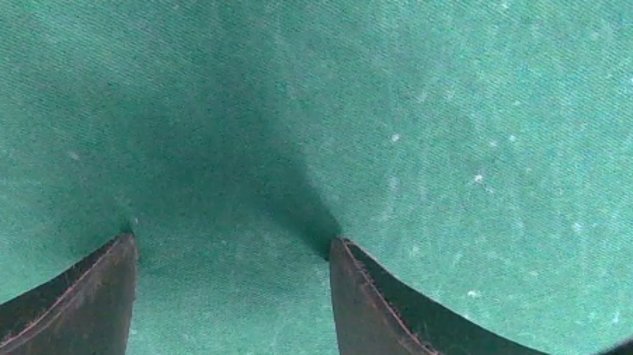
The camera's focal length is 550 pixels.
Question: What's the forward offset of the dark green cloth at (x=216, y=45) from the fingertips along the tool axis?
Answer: Close to 1.2 in.

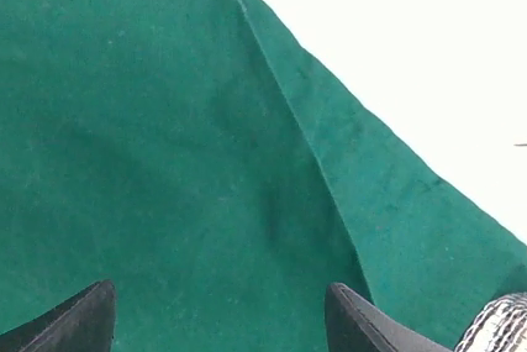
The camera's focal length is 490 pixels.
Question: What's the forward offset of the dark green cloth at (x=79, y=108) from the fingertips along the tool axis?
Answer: Close to 3.1 in.

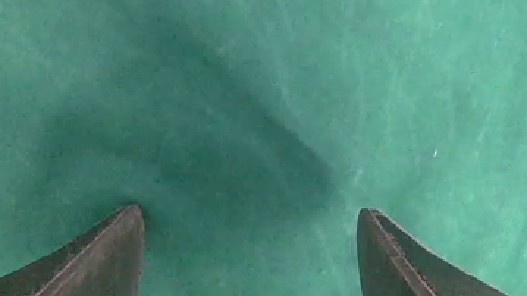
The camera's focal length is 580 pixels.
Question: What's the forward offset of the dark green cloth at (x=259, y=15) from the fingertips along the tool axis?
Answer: Close to 1.5 in.

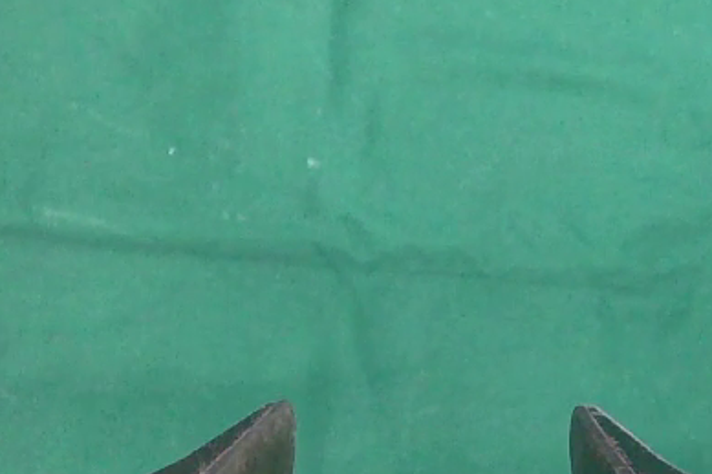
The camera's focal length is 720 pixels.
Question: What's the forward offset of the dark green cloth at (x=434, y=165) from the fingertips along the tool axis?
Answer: Close to 4.8 in.

